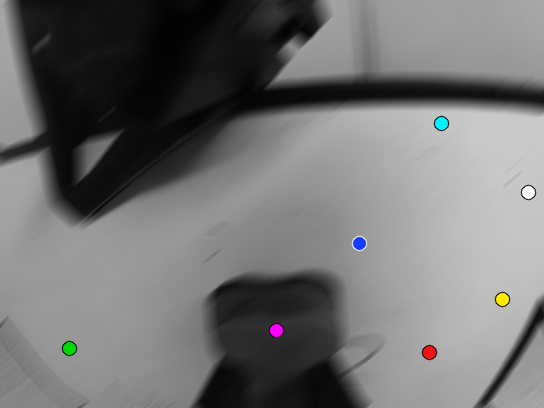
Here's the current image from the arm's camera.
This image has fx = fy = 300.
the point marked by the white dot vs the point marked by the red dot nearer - The point marked by the white dot.
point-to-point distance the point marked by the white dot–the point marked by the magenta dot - 8 cm.
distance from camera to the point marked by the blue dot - 8 cm.
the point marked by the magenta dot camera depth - 7 cm.
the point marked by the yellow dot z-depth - 8 cm.
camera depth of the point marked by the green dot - 17 cm.
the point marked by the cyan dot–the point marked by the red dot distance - 8 cm.
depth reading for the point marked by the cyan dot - 6 cm.
